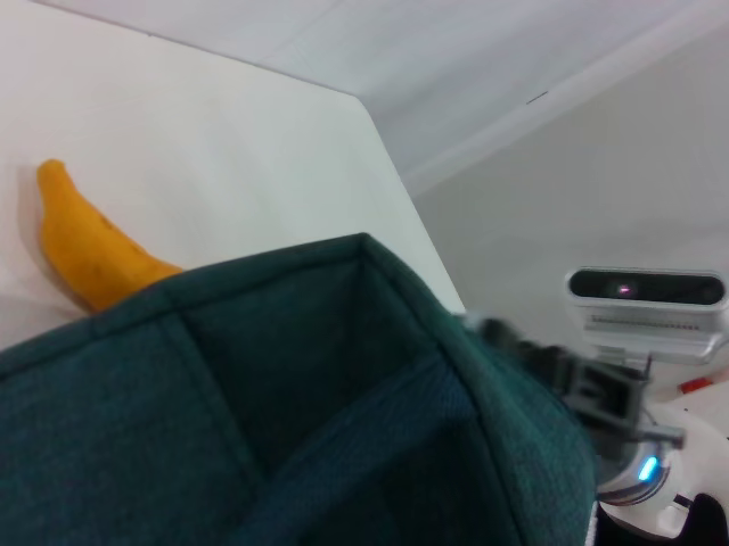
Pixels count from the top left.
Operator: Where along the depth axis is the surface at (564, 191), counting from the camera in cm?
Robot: 159.4 cm
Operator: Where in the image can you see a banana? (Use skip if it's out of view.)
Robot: (85, 243)
